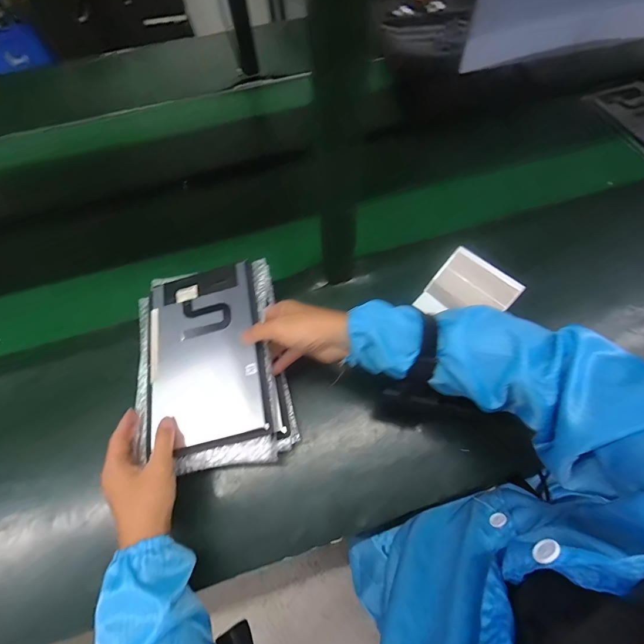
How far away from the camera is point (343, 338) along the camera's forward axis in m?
0.37

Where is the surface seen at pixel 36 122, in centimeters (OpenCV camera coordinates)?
(-122.9, -85.9, 143.4)

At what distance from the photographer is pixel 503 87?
0.82 m

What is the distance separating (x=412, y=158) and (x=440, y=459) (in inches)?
43.23

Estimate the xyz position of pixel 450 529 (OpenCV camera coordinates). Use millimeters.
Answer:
(160, 257, 405)

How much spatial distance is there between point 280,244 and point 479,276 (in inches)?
14.85

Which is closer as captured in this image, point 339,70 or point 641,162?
point 339,70

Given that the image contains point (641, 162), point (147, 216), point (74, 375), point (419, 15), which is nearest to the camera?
point (74, 375)

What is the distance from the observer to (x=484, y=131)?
0.95 meters

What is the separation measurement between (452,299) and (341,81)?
13.98 inches

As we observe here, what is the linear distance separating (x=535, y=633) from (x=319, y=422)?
0.30m

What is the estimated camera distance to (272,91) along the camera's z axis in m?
0.97

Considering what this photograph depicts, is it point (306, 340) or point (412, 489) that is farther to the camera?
point (412, 489)

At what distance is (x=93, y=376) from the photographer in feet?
1.83

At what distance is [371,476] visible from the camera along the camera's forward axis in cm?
41.5

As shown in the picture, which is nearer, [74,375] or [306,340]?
[306,340]

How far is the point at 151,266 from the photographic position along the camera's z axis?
63.4 centimetres

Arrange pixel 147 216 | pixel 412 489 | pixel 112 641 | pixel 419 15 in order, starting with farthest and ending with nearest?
pixel 419 15, pixel 147 216, pixel 412 489, pixel 112 641

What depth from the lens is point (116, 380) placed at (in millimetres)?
581

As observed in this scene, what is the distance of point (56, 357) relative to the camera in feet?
1.72

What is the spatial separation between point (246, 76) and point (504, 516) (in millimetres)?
1122

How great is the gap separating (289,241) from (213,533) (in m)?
0.50

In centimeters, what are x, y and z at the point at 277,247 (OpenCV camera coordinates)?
(-9.0, -15.3, 67.4)
